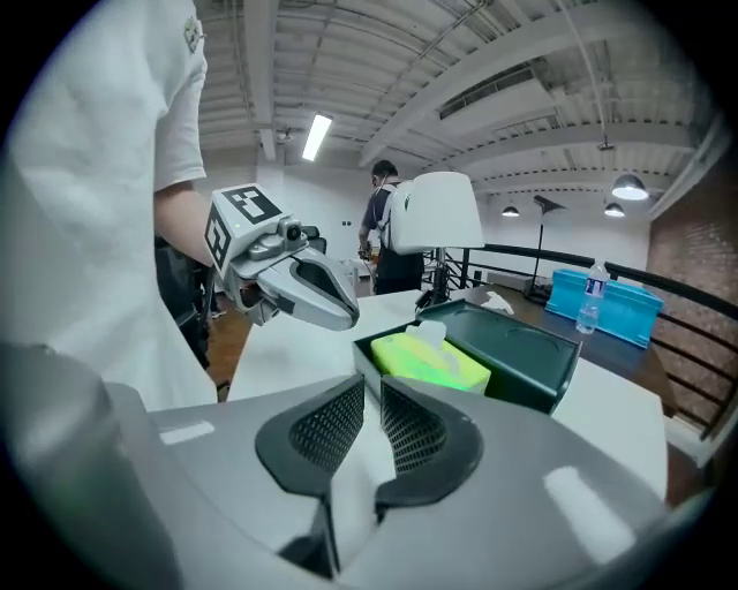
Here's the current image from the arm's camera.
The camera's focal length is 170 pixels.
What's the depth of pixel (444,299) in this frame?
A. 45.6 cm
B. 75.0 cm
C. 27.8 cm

A.

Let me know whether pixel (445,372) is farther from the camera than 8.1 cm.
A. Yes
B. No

A.

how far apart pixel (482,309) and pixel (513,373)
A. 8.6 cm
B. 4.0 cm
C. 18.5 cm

C.

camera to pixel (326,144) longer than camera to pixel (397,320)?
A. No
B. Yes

B.

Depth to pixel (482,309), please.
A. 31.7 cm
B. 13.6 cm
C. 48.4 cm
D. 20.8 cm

A.

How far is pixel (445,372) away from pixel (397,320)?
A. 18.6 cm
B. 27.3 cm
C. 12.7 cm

B.

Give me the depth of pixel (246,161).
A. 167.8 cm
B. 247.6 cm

B.

